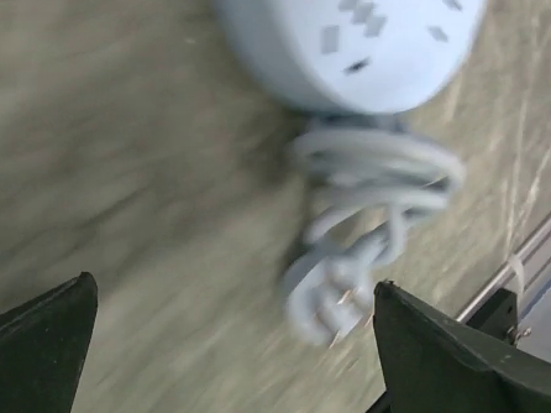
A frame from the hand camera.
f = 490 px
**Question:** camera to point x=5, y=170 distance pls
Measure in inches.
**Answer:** 5.0 inches

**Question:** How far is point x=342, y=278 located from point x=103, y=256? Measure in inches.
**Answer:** 3.9 inches

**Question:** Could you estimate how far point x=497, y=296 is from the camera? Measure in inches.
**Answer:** 13.3 inches

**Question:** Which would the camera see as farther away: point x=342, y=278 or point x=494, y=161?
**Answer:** Point x=494, y=161

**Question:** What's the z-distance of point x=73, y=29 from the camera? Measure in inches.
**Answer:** 5.1 inches

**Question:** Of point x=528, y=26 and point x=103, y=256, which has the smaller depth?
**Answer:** Point x=103, y=256

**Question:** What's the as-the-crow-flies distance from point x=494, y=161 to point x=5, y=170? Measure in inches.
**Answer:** 10.1 inches

